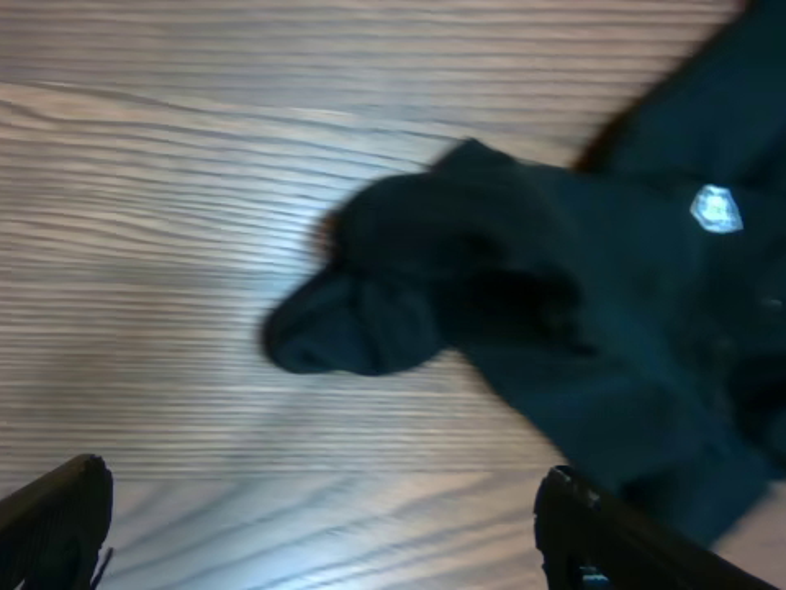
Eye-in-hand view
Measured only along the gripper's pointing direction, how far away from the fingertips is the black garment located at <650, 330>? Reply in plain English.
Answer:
Along the tool axis, the black garment located at <650, 330> sits beyond the tool tip by 0.144 metres.
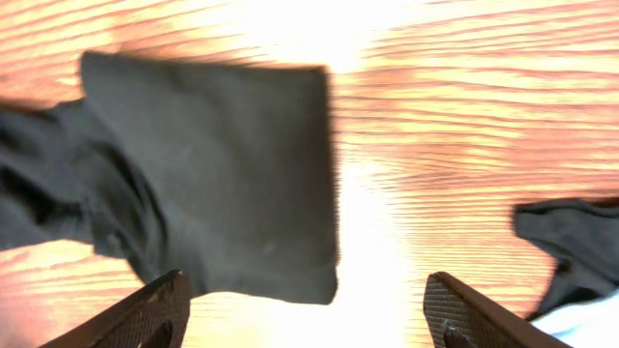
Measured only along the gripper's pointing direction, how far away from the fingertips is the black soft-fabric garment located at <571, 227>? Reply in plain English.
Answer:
Along the tool axis, the black soft-fabric garment located at <571, 227> sits beyond the tool tip by 0.093 metres.
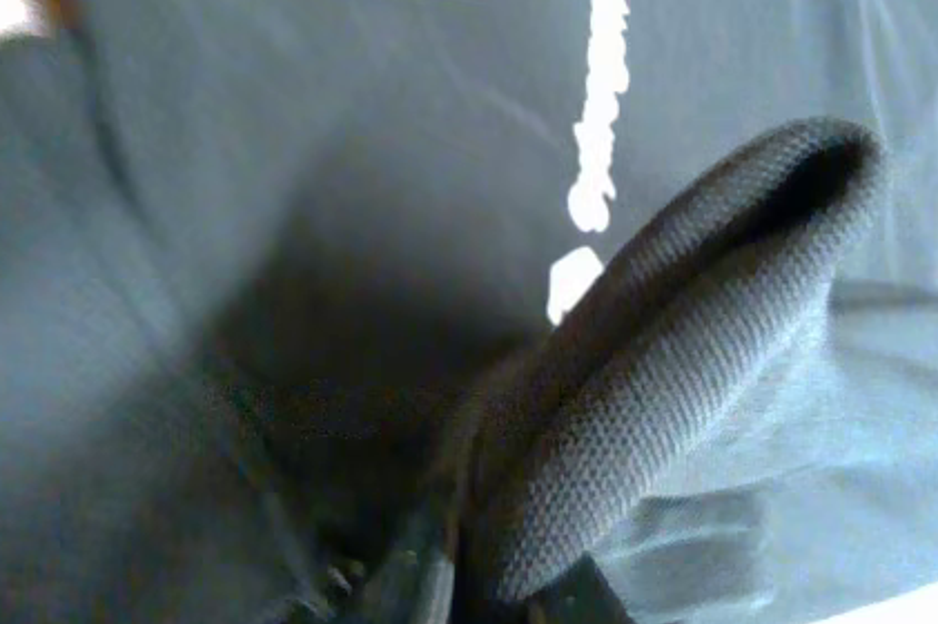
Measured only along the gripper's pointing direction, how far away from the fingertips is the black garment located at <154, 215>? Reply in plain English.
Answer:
Along the tool axis, the black garment located at <154, 215> sits beyond the tool tip by 0.068 metres.
